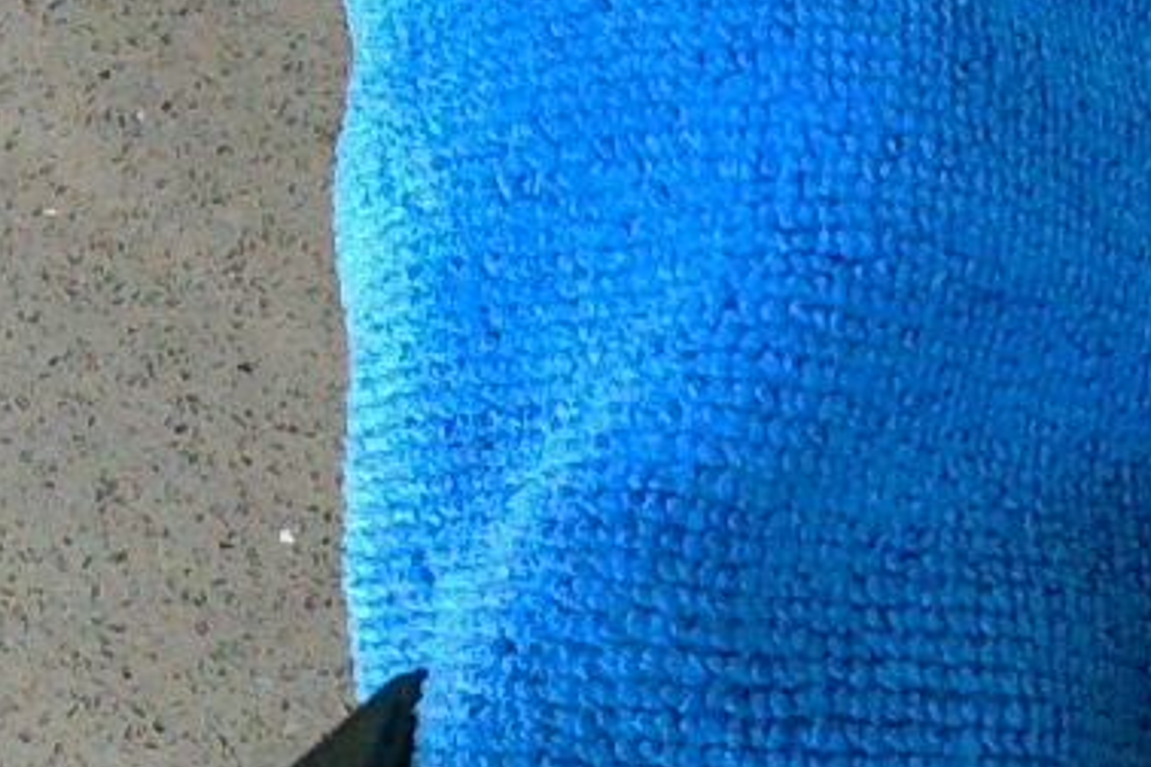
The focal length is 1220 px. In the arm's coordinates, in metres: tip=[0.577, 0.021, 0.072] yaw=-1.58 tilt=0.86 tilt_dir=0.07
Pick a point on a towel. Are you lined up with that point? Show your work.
Towel: at (805, 229)
Going straight down, the gripper lands at: (806, 724)
Gap right in the image ≈ 0.001 m
Gap up in the image ≈ 0.033 m
Image right, in the arm's axes = (cos(yaw), sin(yaw)) = (cos(-1.58), sin(-1.58)) = (-0.009, -1.000)
Image up, in the arm's axes = (-sin(yaw), cos(yaw)) = (1.000, -0.009)
Move = gap right × image right + gap up × image up = 0.001 × (-0.009, -1.000) + 0.033 × (1.000, -0.009) = (0.033, -0.001) m
Target = tip + move = (0.577, 0.021) + (0.033, -0.001) = (0.610, 0.020) m
Length of the move = √(0.033² + (-0.001)²) = 0.033 m
Lined up (within 0.02 m)? 0.033 ≥ 0.02, so no
